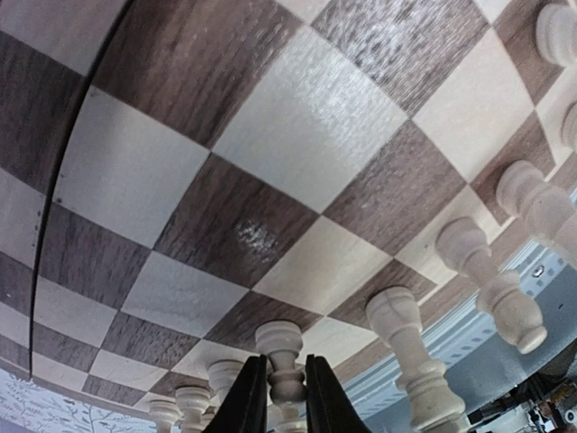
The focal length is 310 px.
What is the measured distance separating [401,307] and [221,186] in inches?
2.59

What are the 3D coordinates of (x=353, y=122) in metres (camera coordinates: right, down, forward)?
(0.014, -0.018, 0.060)

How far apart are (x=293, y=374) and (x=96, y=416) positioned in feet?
0.85

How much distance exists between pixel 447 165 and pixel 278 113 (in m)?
0.04

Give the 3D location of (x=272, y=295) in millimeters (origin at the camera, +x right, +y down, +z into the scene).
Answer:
(-4, 24, 88)

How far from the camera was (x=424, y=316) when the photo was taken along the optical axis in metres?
0.11

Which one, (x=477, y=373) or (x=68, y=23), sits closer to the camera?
(x=68, y=23)

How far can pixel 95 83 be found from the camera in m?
0.05

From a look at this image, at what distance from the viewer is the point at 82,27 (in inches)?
1.59

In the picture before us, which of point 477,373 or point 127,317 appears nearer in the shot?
point 127,317

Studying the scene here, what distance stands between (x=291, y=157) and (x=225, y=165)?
0.01 meters

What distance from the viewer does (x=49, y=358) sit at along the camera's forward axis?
98mm

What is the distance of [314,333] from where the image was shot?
0.10 meters

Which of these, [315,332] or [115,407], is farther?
[115,407]

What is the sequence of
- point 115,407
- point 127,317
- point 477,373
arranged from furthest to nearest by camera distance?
point 477,373 > point 115,407 > point 127,317

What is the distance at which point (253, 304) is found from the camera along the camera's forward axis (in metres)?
0.09

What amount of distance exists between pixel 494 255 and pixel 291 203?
0.08 meters

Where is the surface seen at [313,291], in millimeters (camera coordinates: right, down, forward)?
(8, 24, 89)

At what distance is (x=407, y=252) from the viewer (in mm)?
86

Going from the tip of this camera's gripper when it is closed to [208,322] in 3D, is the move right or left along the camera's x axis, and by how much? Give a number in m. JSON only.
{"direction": "left", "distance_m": 0.025}

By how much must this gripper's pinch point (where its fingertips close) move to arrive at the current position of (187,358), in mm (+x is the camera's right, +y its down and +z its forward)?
(-38, 4, 10)

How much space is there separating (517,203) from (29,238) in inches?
5.34

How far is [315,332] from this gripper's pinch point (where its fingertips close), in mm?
17

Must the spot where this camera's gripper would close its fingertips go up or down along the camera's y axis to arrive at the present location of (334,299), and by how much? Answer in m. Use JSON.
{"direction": "up", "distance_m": 0.025}

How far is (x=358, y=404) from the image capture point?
226 mm

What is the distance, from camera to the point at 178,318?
88 mm

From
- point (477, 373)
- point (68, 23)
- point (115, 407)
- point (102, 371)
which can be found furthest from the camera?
point (477, 373)
